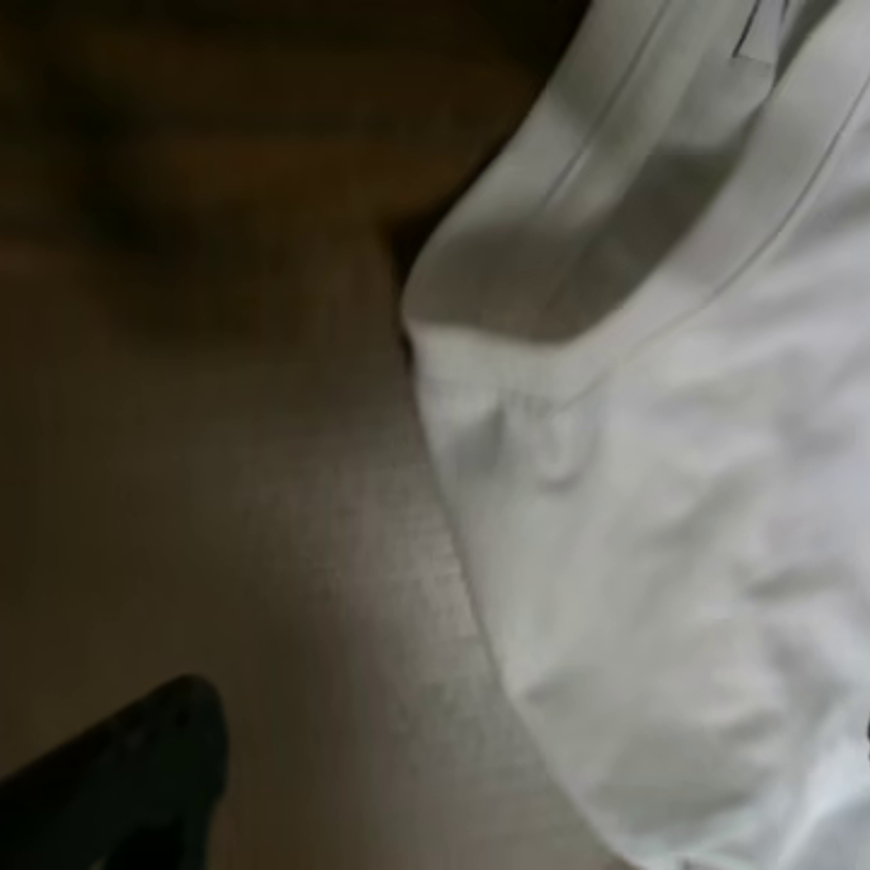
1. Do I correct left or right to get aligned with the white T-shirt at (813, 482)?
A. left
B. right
B
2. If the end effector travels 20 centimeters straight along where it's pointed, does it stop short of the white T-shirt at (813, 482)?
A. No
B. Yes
A
